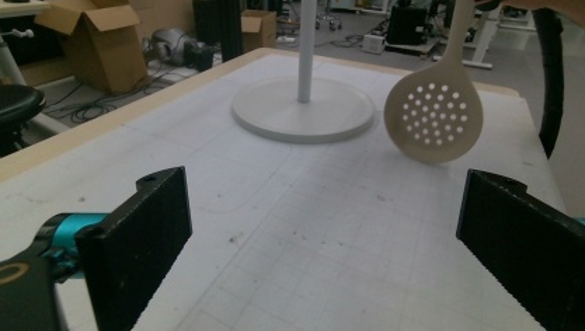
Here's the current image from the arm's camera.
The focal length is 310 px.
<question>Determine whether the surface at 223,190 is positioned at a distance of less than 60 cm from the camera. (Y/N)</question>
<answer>Y</answer>
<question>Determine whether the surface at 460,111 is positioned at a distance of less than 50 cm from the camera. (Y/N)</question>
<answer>Y</answer>
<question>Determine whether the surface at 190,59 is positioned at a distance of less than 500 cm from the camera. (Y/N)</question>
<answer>Y</answer>
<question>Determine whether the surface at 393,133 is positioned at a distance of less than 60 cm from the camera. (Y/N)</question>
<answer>Y</answer>
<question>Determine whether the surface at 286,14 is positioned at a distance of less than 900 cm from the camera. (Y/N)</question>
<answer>Y</answer>
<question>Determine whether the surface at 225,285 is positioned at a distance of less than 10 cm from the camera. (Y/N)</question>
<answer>N</answer>
